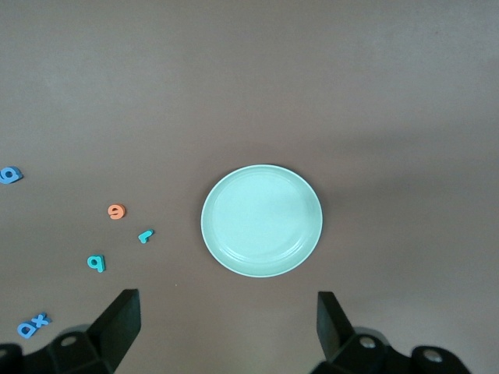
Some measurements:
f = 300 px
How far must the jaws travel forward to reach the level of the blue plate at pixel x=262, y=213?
34.7 cm

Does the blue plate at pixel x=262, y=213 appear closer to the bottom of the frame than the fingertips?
no

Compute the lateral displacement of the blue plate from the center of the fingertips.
right by 3.2 cm

